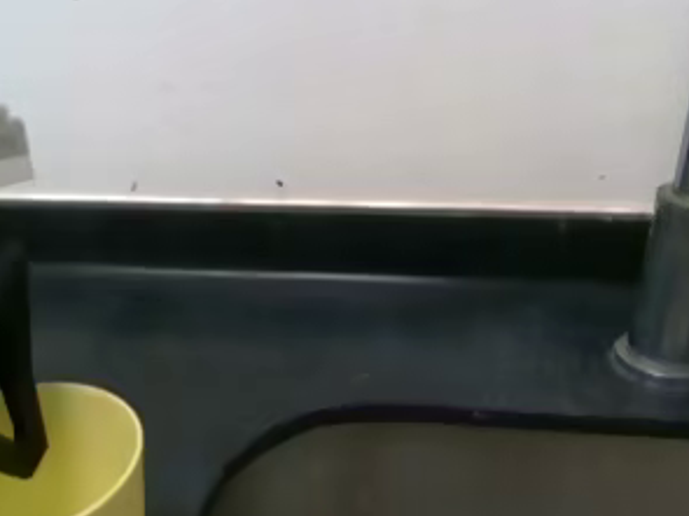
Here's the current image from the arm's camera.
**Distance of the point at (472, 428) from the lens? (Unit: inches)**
around 14.3 in

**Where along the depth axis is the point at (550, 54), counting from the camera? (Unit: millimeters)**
around 460 mm

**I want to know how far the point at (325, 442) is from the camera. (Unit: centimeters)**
around 36.8 cm

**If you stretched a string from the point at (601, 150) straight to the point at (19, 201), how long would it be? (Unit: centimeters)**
around 37.7 cm

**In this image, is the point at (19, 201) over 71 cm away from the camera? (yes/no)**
no

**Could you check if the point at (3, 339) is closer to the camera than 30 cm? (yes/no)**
yes

